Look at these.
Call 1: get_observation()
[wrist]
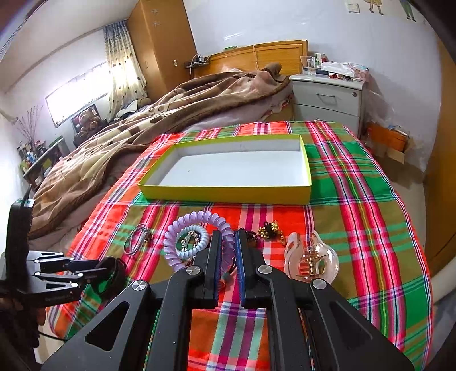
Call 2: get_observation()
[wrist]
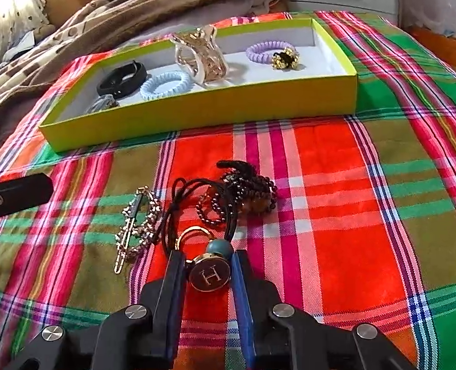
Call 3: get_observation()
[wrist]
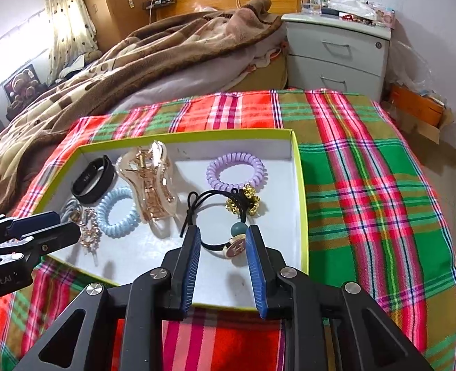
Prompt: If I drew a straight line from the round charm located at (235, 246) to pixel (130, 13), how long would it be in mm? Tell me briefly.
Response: The distance is about 2113 mm.

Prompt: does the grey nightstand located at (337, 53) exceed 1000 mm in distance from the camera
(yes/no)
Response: no

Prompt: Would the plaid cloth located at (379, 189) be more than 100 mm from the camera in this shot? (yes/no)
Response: yes

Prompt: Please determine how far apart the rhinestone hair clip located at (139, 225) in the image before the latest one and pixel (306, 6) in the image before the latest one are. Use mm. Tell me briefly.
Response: It comes to 941 mm.

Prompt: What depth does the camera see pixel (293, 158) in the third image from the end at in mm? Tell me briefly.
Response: Approximately 302 mm.

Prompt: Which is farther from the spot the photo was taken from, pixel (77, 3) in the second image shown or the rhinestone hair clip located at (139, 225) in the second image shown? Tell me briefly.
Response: Pixel (77, 3) in the second image shown is deeper.

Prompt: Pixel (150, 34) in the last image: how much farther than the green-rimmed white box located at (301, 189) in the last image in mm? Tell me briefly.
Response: About 895 mm further away.

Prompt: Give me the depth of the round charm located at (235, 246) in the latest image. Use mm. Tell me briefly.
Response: 142 mm.

